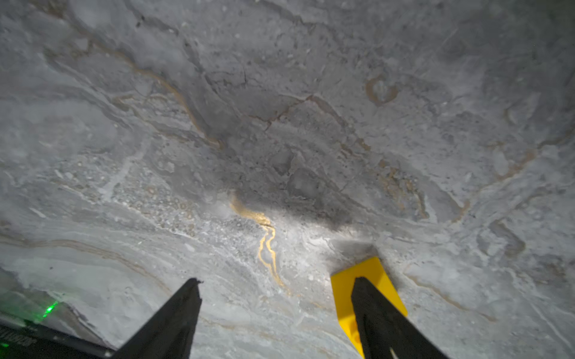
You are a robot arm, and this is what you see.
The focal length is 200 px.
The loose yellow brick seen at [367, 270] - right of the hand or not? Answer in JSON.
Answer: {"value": true}
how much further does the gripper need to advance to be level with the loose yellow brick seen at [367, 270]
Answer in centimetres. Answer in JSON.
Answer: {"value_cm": 2.0}
